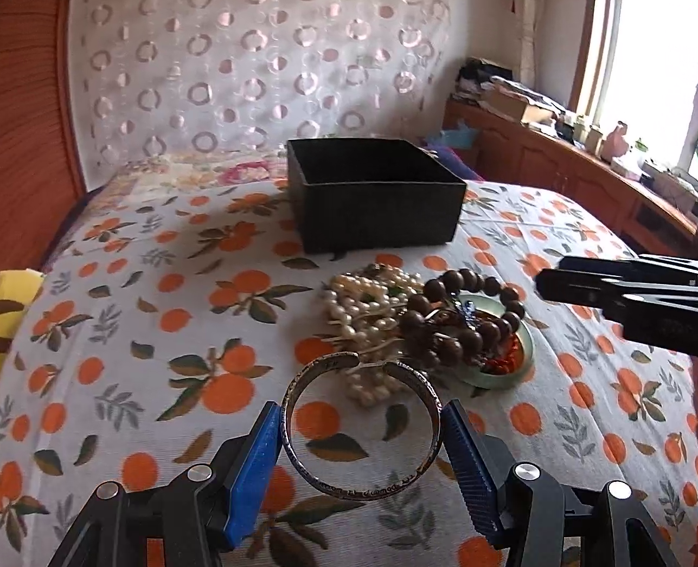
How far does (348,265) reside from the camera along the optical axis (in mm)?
243

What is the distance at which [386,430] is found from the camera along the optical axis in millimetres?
144

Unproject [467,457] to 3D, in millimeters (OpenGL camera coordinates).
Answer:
(32, -47, -78)

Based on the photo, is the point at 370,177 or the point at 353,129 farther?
the point at 353,129

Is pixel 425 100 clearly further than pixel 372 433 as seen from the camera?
Yes

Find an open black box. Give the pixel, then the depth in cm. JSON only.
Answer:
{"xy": [381, 215], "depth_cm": 24.1}

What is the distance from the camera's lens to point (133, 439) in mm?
127

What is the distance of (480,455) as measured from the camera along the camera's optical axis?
73 mm

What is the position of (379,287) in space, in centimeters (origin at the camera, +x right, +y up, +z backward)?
(1.8, -0.2, -19.6)

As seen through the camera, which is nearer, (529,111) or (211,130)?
(529,111)

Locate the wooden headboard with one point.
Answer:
[1, 145]

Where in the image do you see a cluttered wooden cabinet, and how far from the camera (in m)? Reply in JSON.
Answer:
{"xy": [555, 155], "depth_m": 1.295}

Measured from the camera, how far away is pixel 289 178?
0.995 feet

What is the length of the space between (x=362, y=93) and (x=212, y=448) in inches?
85.99

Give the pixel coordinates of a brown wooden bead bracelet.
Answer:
(473,329)

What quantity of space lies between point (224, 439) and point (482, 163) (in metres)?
2.061

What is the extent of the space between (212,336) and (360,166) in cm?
23.4

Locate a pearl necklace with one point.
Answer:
[365,307]

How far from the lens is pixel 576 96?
141.1 centimetres

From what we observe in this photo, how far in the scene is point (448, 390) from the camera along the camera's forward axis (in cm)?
16.4

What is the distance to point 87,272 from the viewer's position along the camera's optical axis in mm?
226

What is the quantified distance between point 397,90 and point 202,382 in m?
2.218

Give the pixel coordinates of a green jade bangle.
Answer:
(506, 375)
